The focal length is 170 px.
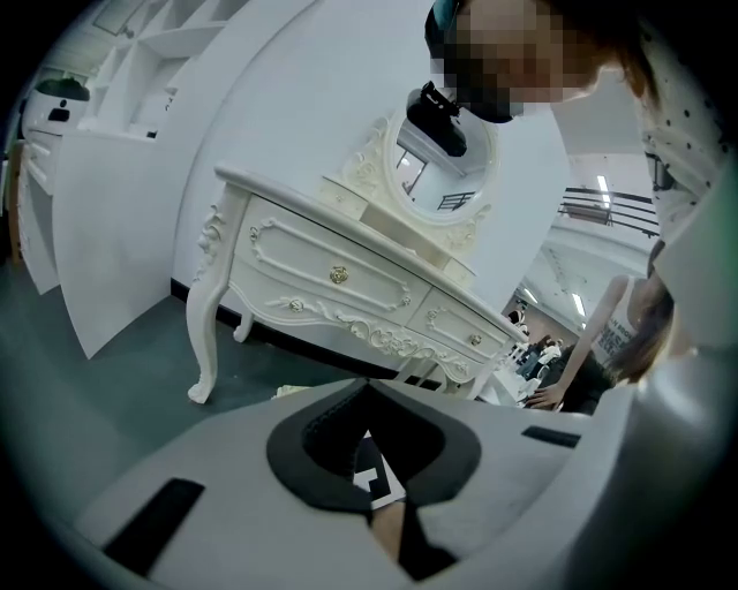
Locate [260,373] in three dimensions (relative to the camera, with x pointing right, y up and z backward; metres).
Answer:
(-0.499, -0.367, -0.696)

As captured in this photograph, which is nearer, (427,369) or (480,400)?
(480,400)

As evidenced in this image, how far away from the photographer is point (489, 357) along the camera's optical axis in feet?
1.51

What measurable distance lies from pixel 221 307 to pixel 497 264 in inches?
58.16

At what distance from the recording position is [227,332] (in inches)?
29.63

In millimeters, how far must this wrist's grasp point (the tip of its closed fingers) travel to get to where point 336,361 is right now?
935

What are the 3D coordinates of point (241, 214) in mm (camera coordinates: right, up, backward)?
(-220, 141, -251)

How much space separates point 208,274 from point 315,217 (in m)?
0.26

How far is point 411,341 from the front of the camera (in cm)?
41.9

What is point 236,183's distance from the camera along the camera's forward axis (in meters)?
0.22

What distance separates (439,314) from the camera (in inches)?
15.67

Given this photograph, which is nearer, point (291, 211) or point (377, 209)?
point (291, 211)

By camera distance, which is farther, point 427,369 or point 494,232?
point 427,369

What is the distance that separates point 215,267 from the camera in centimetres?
28.2

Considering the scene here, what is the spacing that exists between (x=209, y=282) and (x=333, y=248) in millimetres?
275

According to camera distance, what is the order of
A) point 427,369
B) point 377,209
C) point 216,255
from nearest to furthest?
point 216,255
point 377,209
point 427,369

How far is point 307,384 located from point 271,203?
823mm

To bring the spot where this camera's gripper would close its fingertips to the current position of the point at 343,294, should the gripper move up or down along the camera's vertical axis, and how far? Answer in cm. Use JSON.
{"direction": "up", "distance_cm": 5.5}

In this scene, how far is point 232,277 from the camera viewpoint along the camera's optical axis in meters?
0.30

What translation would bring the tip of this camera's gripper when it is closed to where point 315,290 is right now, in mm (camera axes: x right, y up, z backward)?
(-104, 61, -203)

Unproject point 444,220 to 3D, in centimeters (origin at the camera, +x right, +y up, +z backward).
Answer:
(32.7, 31.7, -67.3)

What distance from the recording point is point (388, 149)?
533 mm

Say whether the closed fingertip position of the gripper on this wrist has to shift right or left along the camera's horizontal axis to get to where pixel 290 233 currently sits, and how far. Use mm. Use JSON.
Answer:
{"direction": "left", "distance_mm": 132}

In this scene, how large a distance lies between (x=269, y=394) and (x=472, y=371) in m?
0.80

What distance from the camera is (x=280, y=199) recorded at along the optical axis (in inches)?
9.18

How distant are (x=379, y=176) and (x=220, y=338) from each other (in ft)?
3.36

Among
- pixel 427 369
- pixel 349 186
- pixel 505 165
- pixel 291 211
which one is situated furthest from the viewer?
pixel 427 369
